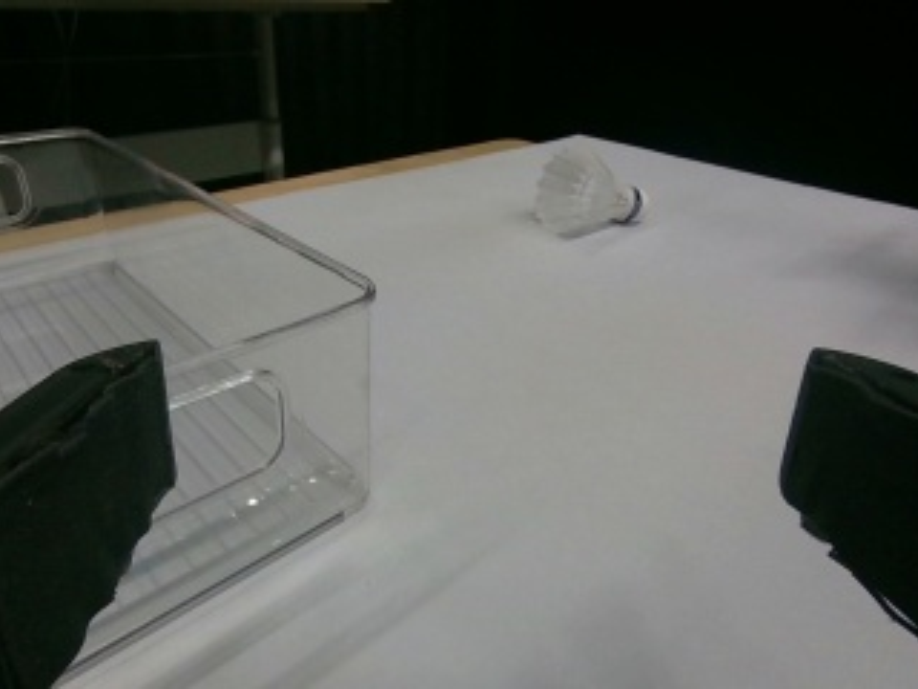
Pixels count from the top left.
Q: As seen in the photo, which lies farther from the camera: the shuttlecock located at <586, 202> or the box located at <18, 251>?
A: The shuttlecock.
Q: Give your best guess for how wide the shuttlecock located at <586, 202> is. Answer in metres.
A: Approximately 0.062 metres.
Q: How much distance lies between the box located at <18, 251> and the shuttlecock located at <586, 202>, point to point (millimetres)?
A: Approximately 352 millimetres.
